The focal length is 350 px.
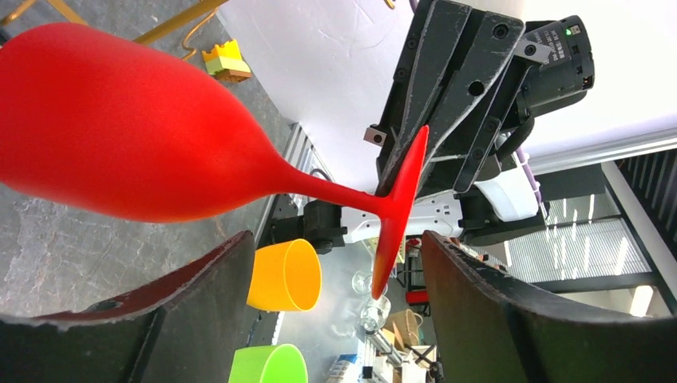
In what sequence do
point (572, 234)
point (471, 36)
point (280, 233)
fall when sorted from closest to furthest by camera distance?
point (471, 36)
point (280, 233)
point (572, 234)

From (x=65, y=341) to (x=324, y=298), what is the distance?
0.763m

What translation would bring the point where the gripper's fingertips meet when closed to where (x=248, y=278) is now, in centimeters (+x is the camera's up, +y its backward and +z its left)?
(-1.5, 1.6, 3.5)

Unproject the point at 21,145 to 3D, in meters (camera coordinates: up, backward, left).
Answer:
(0.017, -0.123, 0.117)

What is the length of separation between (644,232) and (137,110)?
15.521 ft

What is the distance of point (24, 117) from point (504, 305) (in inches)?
6.46

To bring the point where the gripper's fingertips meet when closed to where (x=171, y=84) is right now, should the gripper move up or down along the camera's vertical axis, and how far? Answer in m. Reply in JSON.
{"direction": "up", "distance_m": 0.060}

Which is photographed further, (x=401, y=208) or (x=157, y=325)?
(x=401, y=208)

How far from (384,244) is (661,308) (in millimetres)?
4598

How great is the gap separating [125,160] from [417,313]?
13.500 ft

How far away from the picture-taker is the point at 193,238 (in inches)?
18.71

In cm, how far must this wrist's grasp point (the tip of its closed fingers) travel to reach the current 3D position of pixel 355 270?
84.3

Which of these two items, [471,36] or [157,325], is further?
[471,36]

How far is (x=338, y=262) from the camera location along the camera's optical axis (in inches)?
34.53

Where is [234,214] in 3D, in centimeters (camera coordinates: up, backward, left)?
(-3.5, -56.3, 17.9)

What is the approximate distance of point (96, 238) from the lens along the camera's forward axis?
358 millimetres

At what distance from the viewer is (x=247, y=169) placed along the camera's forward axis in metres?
0.143

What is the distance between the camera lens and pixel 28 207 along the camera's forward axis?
311mm

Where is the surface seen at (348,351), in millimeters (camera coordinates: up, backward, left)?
(-382, -827, -11)

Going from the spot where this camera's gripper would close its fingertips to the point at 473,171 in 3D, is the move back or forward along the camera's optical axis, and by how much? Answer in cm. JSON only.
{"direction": "forward", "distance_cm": 6.5}

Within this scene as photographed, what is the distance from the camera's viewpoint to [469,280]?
92 millimetres

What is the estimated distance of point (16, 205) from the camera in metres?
0.303

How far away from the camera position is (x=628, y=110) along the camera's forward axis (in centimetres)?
71.3

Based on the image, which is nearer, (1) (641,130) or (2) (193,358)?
(2) (193,358)

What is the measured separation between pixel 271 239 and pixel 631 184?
185.04 inches

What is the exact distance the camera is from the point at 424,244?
0.142m

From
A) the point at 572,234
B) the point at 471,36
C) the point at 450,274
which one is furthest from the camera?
the point at 572,234
